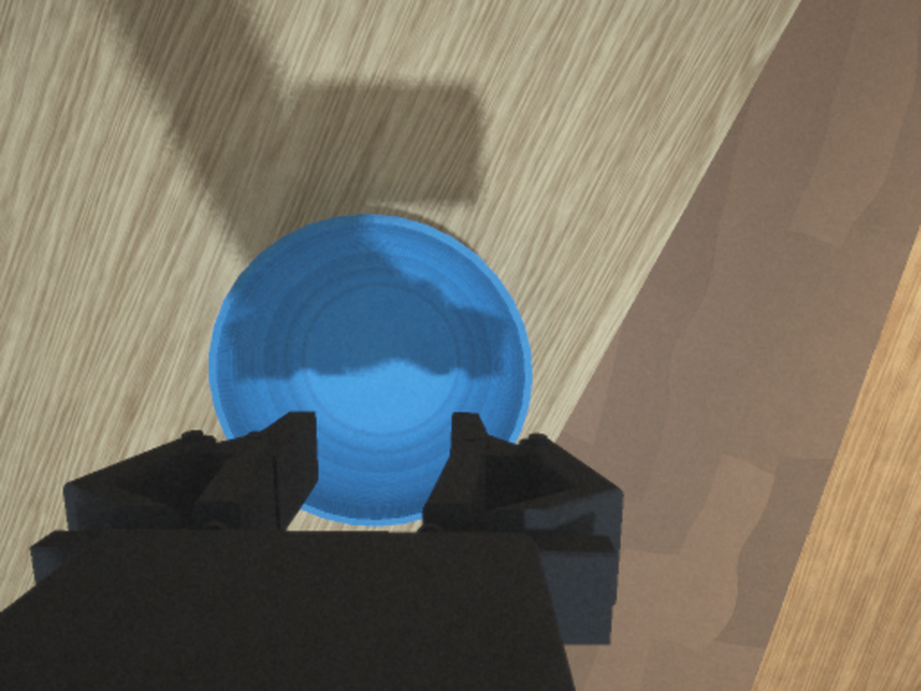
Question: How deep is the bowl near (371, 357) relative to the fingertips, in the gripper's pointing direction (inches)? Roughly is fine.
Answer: Approximately 3 in.

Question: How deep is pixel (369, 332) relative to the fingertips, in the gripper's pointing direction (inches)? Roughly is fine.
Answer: Approximately 3 in.

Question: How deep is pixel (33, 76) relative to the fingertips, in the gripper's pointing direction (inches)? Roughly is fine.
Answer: Approximately 3 in.

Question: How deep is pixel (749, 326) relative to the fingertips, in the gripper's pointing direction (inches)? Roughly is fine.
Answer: Approximately 4 in.

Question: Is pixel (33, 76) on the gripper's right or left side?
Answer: Left, judging by the image.

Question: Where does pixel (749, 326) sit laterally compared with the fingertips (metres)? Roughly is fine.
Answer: 0.16 m right or so.

